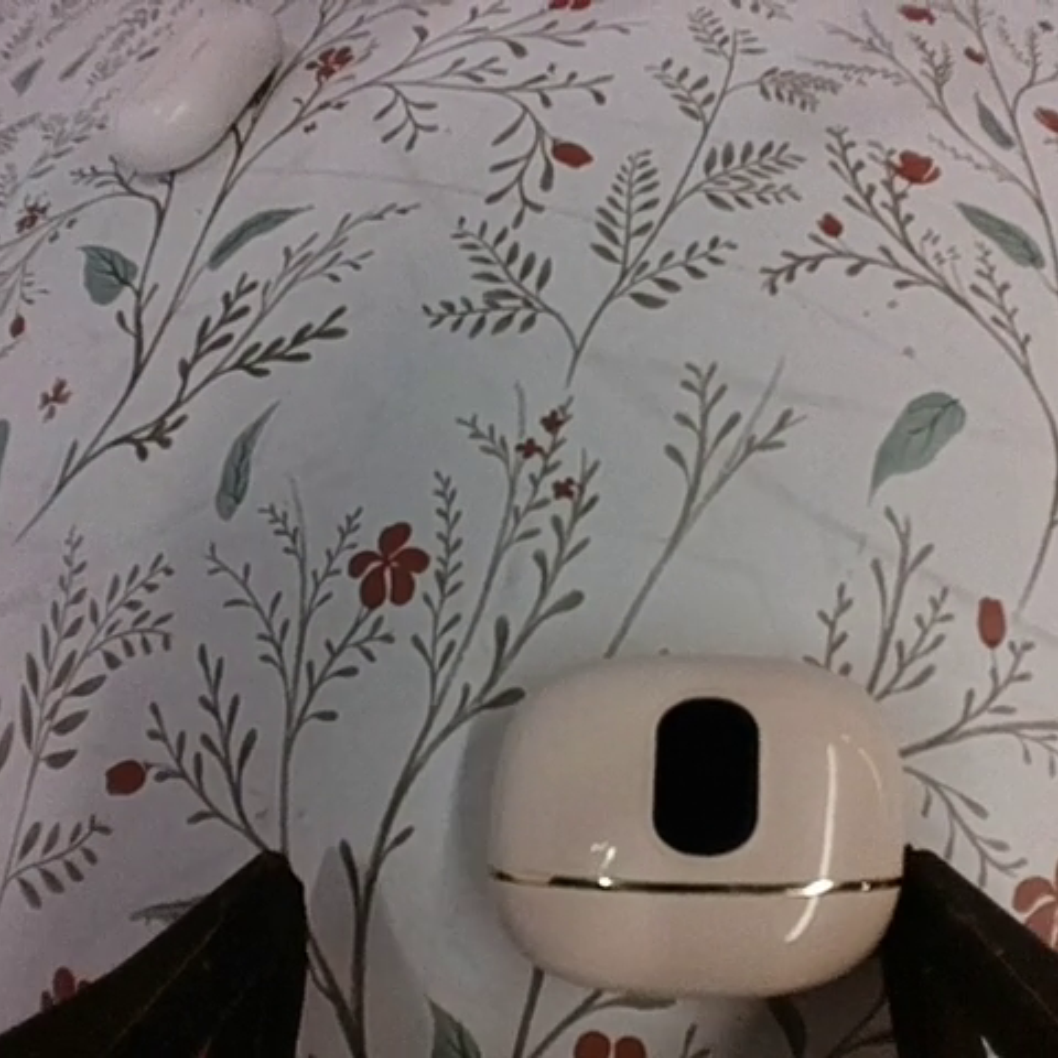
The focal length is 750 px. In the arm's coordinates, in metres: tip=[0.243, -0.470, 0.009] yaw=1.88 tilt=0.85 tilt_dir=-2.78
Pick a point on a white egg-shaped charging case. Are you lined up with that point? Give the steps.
White egg-shaped charging case: at (699, 810)
Going straight down, the gripper lands at: (596, 899)
Gap right in the picture: about 0.013 m
Gap up in the picture: about 0.013 m
Picture right, in the arm's axes = (cos(yaw), sin(yaw)) = (cos(1.88), sin(1.88)) = (-0.304, 0.953)
Picture up, in the arm's axes = (-sin(yaw), cos(yaw)) = (-0.953, -0.304)
Move = gap right * picture right + gap up * picture up = 0.013 * (-0.304, 0.953) + 0.013 * (-0.953, -0.304) = (-0.016, 0.008) m
Target = tip + move = (0.243, -0.470) + (-0.016, 0.008) = (0.227, -0.462) m
Length of the move = sqrt((-0.016)^2 + 0.008^2) = 0.018 m
Lined up (within 0.02 m)? 0.018 < 0.02, so yes
